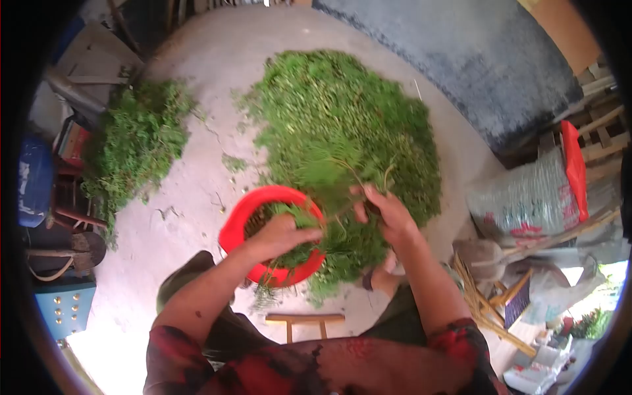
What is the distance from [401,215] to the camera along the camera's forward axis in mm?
332

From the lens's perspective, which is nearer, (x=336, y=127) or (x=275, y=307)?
(x=275, y=307)

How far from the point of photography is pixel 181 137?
2.437 feet

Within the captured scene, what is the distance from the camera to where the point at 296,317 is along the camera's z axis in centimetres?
70.8

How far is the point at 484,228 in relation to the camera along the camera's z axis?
0.840 meters

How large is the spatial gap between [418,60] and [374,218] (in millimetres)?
1309

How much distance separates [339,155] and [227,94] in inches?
32.58

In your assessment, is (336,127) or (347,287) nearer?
(347,287)

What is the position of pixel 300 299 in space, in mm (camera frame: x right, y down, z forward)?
(-110, 413, 715)

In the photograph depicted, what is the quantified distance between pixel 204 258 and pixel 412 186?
85.8 centimetres

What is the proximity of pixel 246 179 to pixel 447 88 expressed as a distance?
4.425ft

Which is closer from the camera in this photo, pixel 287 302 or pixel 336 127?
pixel 287 302

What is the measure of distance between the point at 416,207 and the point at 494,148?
0.959 m

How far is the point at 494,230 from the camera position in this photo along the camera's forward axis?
76.5cm

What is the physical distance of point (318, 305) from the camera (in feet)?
2.393

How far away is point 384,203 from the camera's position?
1.123ft

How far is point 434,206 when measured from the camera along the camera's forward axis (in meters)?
0.911

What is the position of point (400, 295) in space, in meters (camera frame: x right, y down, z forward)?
(0.179, 0.249, 0.433)

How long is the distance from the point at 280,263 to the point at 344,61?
107.4 cm

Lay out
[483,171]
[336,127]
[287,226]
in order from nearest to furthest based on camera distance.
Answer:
1. [287,226]
2. [336,127]
3. [483,171]

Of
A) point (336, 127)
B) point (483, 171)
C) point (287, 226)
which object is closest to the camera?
point (287, 226)

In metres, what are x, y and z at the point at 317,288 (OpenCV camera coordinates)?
(-0.043, 0.371, 0.735)

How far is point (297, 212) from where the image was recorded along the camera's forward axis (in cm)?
32.4
